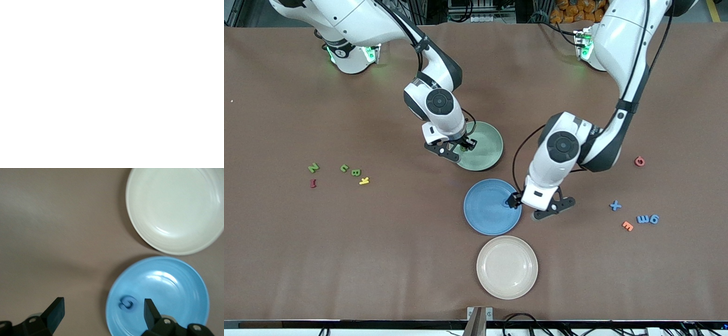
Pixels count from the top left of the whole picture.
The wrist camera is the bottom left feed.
How far ahead of your fingertips is the blue letter at 127,303, counting only the way the gripper faces in millimeters? Just the number. Answer: 90
does the gripper need to shift right to line up with the blue letter at 127,303 Answer: yes
